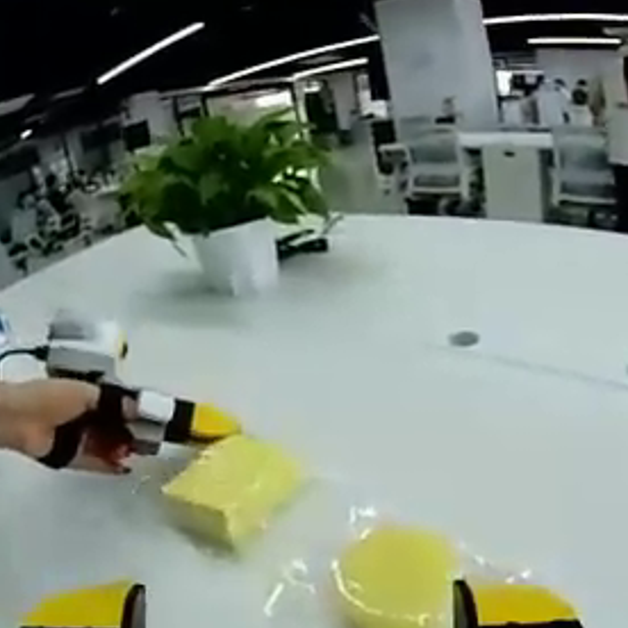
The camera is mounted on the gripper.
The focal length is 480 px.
Query: How should the potted plant at pixel 228,203 be displaced, using the camera's left/right, up/down and forward/back directions, so that it sits where the round yellow block at pixel 394,585 is?
Result: 0.172 metres to the right, 0.410 metres down, 0.495 metres back.
Query: If the gripper fingers can only open to 0.2 metres, is the square yellow silicone block at pixel 233,485 too wide to fit between them?
Result: No.
Query: Is the round yellow block at pixel 394,585 to the right of the square yellow silicone block at pixel 233,485 or to the left of it, in the image?
Result: Right.
Query: To drag the square yellow silicone block at pixel 233,485 across to the potted plant, does it go up or down in the image?
Result: Up.
Query: Along the camera's depth axis, is the potted plant closer or farther than the square yellow silicone block at pixel 233,485?
Result: Farther.
